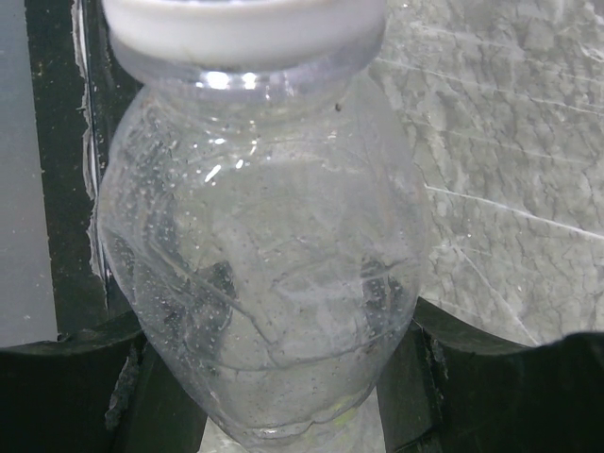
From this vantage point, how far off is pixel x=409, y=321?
Close to 8.5cm.
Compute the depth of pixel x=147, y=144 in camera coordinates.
Pixel x=147, y=144 sits about 28.9cm away.
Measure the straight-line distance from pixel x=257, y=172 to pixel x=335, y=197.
About 6.3cm apart.
